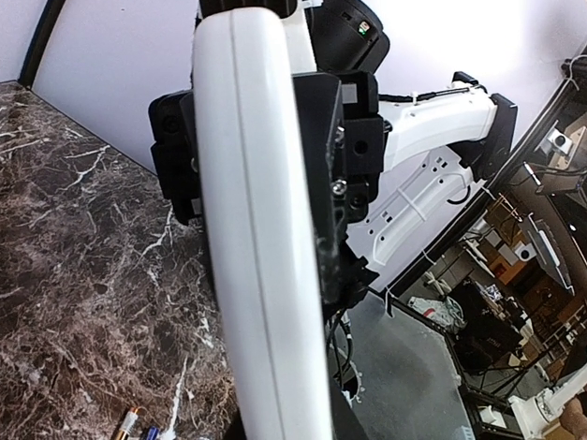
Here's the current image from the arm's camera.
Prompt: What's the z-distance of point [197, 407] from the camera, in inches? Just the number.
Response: 11.0

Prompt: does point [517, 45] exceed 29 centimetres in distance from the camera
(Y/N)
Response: Y

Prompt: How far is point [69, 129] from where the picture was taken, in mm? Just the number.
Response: 478

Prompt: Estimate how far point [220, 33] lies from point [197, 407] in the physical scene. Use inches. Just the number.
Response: 13.1

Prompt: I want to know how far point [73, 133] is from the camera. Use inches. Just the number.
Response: 18.9

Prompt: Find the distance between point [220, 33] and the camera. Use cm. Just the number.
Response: 4.8

